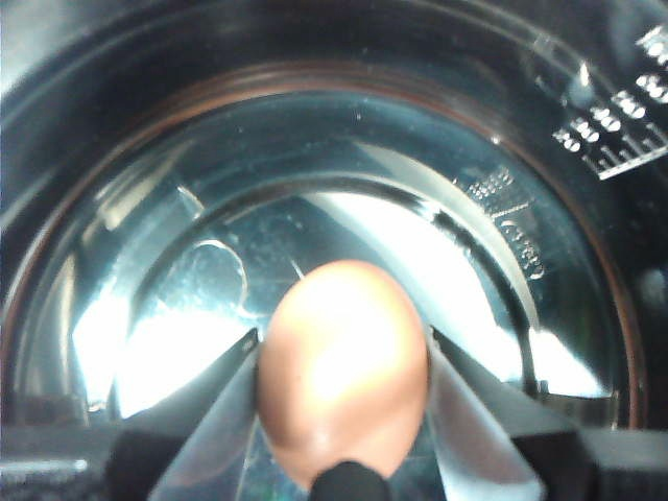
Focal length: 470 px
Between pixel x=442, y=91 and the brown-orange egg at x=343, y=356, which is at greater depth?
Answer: Pixel x=442, y=91 is further.
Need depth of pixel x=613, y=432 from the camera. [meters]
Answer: It's roughly 0.071 meters from the lens.
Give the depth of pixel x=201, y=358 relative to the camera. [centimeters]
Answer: Roughly 10.8 centimeters from the viewpoint.
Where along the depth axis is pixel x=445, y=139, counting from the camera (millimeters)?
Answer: I'd estimate 152 millimeters.
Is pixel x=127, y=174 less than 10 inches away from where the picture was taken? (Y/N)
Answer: Y.
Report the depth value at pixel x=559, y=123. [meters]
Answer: Pixel x=559, y=123 sits about 0.121 meters away.
